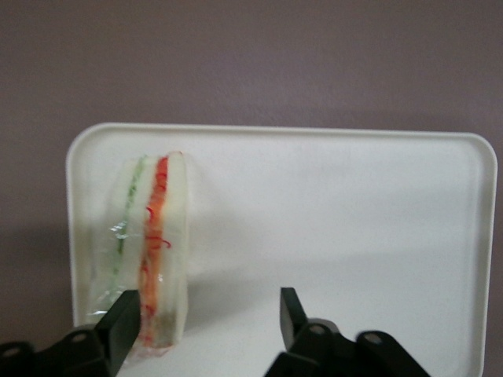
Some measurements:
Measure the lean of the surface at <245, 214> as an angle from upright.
89°
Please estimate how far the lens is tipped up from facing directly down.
9°
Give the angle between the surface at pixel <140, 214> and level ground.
40°
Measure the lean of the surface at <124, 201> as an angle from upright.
37°
